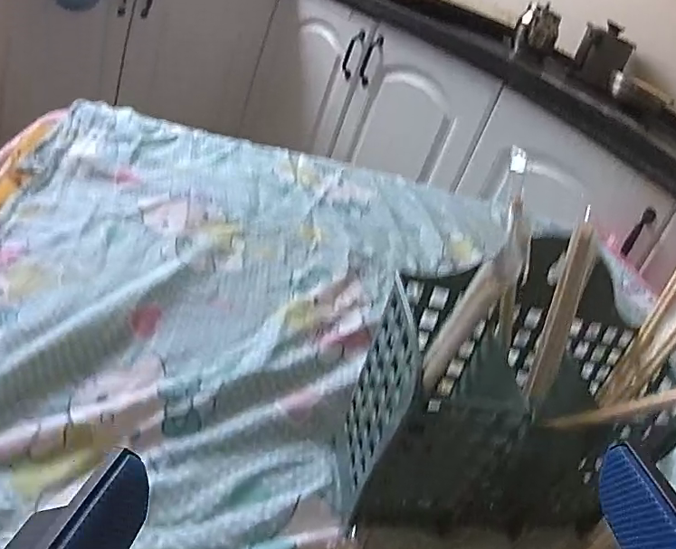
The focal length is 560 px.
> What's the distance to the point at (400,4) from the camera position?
116.3 cm
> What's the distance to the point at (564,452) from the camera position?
26.4 cm
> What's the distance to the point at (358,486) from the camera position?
27.1 cm
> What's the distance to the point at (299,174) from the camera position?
62.4 cm
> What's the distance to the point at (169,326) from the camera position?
36.4 cm
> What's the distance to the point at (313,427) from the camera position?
33.0 cm
